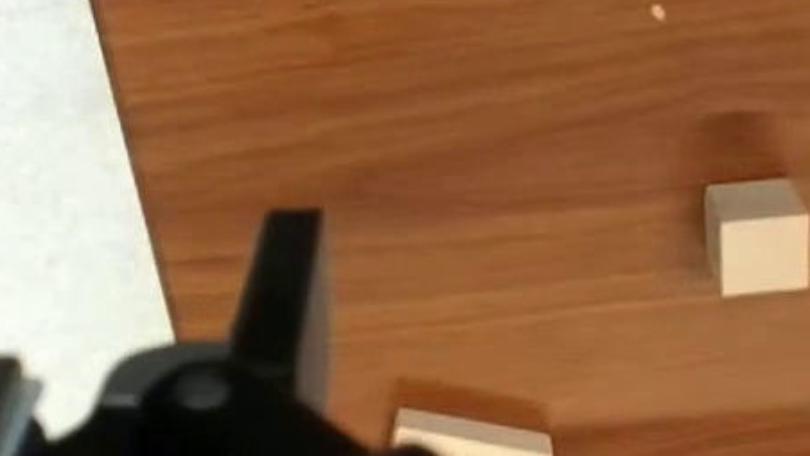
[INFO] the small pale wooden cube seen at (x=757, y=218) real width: 35 mm
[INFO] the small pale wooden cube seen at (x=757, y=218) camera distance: 459 mm
